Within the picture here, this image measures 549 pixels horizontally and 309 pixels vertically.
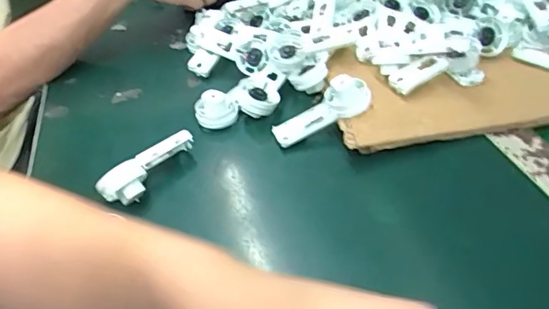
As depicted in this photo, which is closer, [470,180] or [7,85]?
[470,180]

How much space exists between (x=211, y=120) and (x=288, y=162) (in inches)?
3.72

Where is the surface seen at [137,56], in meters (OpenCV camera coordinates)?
(-0.181, -0.130, 0.643)

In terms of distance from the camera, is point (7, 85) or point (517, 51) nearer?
point (517, 51)

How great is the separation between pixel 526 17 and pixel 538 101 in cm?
13.1

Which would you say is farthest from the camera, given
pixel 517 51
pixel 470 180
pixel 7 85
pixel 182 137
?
pixel 7 85

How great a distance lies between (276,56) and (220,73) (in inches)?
2.97

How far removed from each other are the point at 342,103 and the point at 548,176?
17.5cm

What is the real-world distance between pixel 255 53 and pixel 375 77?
0.138 metres

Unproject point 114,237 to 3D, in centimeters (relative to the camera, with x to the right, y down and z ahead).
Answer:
(-7.7, 4.0, 23.5)

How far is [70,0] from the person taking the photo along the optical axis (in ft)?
1.889

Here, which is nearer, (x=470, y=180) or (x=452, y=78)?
(x=470, y=180)

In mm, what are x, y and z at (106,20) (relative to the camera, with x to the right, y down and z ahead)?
(-207, -165, 599)

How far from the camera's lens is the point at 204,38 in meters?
0.563

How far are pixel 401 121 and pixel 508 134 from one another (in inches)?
3.64

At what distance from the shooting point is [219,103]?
1.570 ft

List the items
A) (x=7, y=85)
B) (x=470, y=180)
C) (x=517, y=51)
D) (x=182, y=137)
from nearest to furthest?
(x=470, y=180) < (x=182, y=137) < (x=517, y=51) < (x=7, y=85)

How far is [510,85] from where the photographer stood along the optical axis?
46.2cm

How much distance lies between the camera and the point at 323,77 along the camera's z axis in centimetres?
49.8

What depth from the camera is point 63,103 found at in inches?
21.71

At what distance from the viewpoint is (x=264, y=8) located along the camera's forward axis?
60.7cm

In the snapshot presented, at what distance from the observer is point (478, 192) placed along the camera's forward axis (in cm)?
38.7

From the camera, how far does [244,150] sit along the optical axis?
1.494ft
